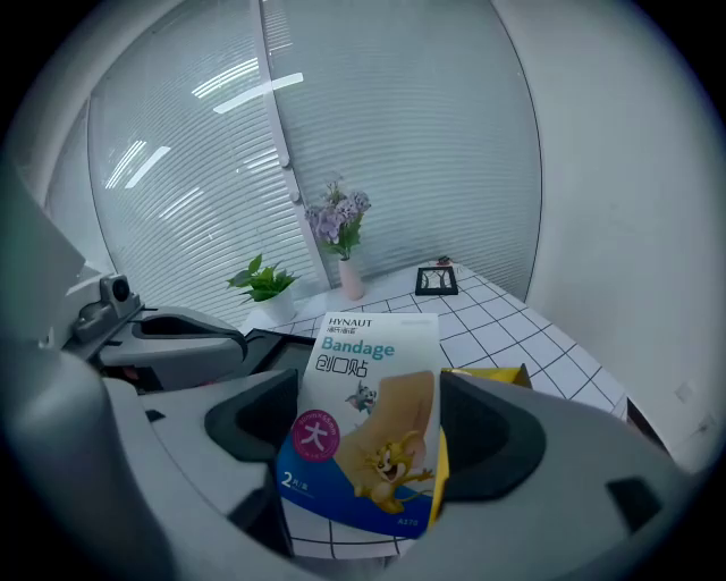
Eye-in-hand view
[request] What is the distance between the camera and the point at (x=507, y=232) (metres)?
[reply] Somewhere near 0.639 m.
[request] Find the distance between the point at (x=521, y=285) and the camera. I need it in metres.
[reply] Around 0.802 m.
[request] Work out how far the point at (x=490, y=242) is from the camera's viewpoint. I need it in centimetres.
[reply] That's 65.1 cm.
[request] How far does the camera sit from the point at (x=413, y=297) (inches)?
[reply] It's about 17.8 in away.
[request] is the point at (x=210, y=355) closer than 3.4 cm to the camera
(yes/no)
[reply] no
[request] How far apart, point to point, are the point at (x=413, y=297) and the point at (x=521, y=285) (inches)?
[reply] The distance is about 33.9 in.
